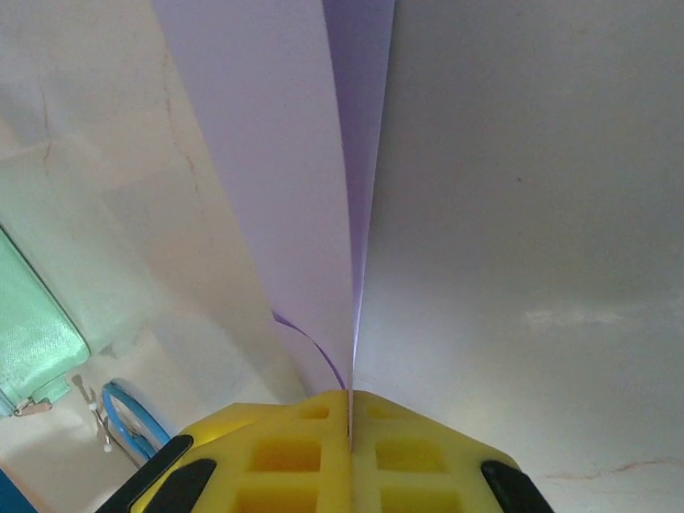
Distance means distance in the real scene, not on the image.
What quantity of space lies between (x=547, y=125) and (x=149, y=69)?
12.4 cm

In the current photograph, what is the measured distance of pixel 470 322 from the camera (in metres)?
0.11

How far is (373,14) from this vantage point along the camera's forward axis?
0.08 meters

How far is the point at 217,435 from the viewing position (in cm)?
13.9

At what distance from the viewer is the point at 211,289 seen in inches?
7.63

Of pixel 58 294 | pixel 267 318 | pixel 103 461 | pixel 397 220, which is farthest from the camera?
pixel 103 461

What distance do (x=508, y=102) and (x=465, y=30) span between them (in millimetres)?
15

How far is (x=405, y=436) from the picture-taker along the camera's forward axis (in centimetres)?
7.1

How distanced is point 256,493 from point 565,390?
0.255ft

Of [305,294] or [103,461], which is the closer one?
[305,294]

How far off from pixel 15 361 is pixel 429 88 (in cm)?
46.7

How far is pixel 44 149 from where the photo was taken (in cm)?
23.7

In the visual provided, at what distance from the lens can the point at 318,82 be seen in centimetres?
10.2

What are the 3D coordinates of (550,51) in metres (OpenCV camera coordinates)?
(0.034, -0.034, 0.070)

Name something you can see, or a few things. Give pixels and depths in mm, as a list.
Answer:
- mint box [26, 325]: 408 mm

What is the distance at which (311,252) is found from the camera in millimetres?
135

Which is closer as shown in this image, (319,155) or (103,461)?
(319,155)

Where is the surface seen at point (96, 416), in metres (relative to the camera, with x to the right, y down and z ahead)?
(-0.361, 0.236, 0.629)
